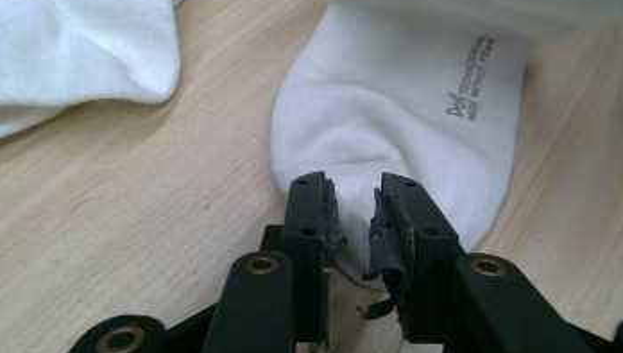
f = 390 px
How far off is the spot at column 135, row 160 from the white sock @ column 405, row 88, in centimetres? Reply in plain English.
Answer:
Straight-line distance, the white sock @ column 405, row 88 to the spot at column 135, row 160: 9.0 cm.
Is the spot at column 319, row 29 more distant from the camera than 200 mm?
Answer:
No
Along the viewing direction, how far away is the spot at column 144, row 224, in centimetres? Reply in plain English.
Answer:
Along the camera's viewing axis, the spot at column 144, row 224 is 11.1 cm out.
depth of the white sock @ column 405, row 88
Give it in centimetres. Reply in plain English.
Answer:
The estimated depth of the white sock @ column 405, row 88 from the camera is 13.0 cm.
